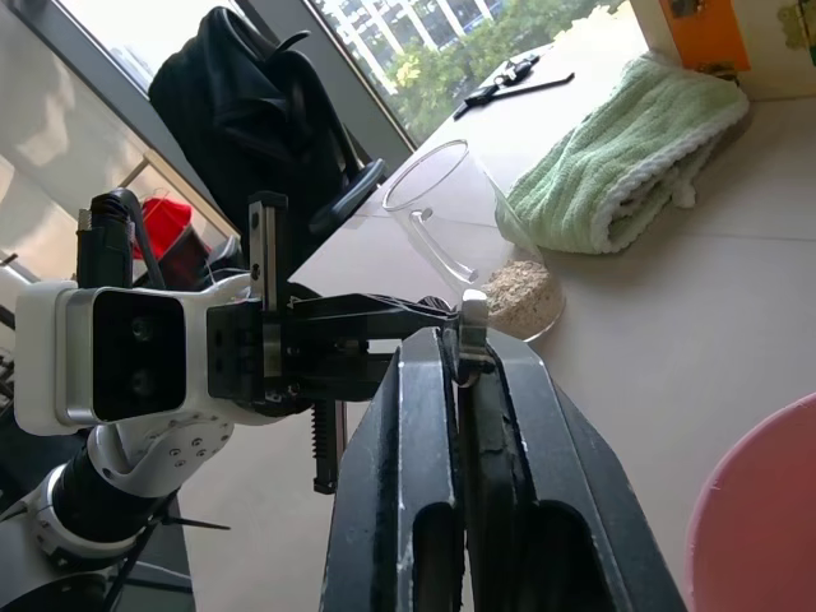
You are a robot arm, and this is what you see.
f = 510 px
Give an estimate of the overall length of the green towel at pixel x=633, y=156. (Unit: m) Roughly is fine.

About 0.15 m, I think.

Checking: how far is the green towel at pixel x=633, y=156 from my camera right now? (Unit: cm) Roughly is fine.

Around 32 cm.

